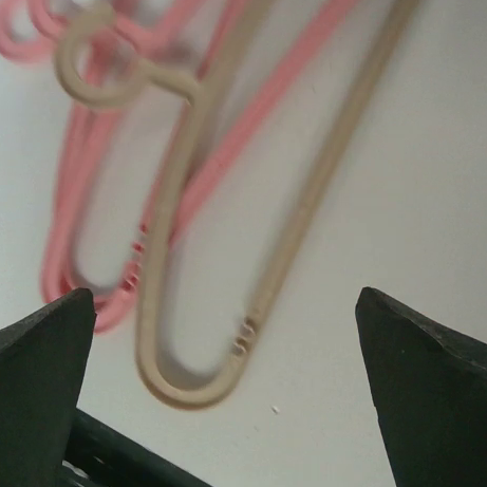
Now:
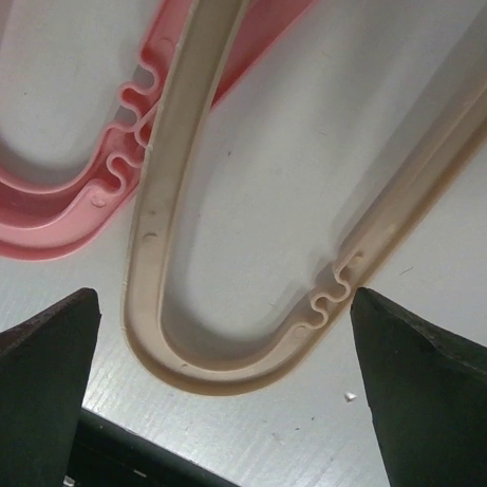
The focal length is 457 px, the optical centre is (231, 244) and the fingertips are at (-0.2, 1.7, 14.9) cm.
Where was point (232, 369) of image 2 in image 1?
[200, 393]
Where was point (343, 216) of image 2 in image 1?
[245, 291]
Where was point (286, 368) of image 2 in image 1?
[229, 390]
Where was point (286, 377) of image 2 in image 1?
[230, 397]
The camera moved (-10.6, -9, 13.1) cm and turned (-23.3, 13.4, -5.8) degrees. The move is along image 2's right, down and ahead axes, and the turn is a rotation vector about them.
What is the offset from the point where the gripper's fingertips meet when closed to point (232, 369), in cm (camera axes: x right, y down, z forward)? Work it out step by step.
Match in image 1: (200, 393)
Lens distortion: small
Corrected for the turn = (200, 393) rotated by (23.3, -13.4, 5.8) degrees = (86, 194)
Shift in y = 194 - 369 = -175 px
Pixels from centre = 194 - 244 = -50 px
Depth = (focal length · move down - pixels from centre · move ahead) / shift = (457 · (-9) - (-50) · 13.1) / (-175) = (-4113 - (-655)) / (-175) = -3458 / (-175) = 19.8 cm
Right of the camera = (x - centre x) · depth / focal length = (232 - 231) · 19.8 / 457 = 0.0 cm
Down from the camera = (y - centre y) · depth / focal length = (369 - 244) · 19.8 / 457 = 5.4 cm
From the fingertips = (right, down, depth) - fingertips = (0.0, 5.4, 19.8) - (-0.2, 1.7, 14.9) = (0.2, 3.7, 4.9) cm
Would closing now pinch that exact spot? no
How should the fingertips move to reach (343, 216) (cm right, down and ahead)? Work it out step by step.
Match in image 1: (245, 291)
Lens distortion: small
Corrected for the turn = (245, 291) rotated by (23.3, -13.4, 5.8) degrees = (139, 94)
Shift in x = 139 - 343 = -204 px
Pixels from centre = 139 - 231 = -92 px
Depth = (focal length · move right - pixels from centre · move ahead) / shift = (457 · (-10.6) - (-92) · 13.1) / (-204) = (-4844.2 - (-1205.2)) / (-204) = -3639 / (-204) = 17.8 cm
Right of the camera = (x - centre x) · depth / focal length = (343 - 231) · 17.8 / 457 = 4.4 cm
Down from the camera = (y - centre y) · depth / focal length = (216 - 244) · 17.8 / 457 = -1.1 cm
From the fingertips = (right, down, depth) - fingertips = (4.4, -1.1, 17.8) - (-0.2, 1.7, 14.9) = (4.6, -2.8, 2.9) cm
Would closing now pinch that exact spot? no
